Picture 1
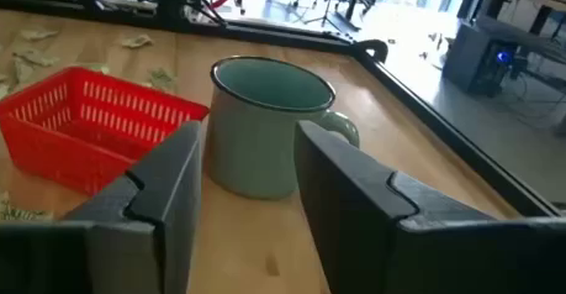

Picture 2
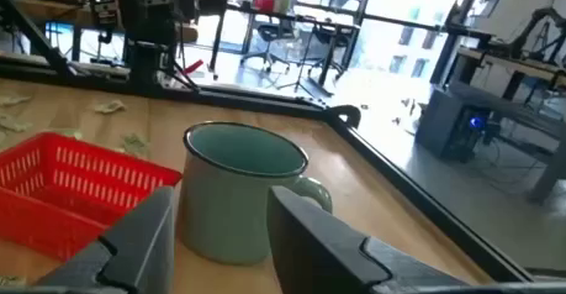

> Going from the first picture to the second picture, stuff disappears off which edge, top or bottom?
bottom
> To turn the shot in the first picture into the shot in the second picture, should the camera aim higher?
yes
